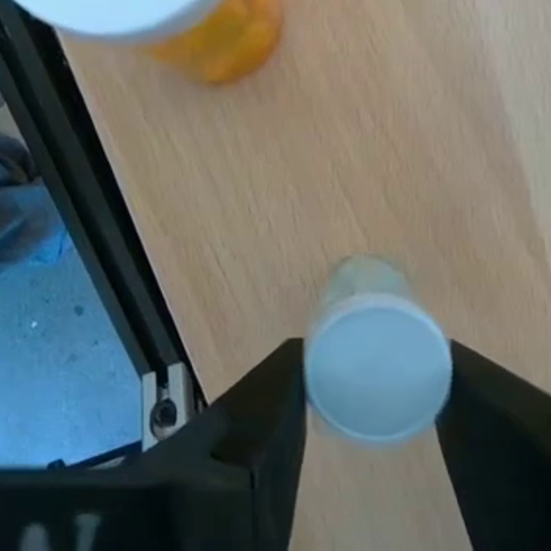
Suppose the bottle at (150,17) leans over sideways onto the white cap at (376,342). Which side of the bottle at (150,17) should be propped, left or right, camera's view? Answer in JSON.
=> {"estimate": "right"}
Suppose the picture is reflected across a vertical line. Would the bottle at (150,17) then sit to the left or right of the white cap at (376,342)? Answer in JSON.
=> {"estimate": "right"}
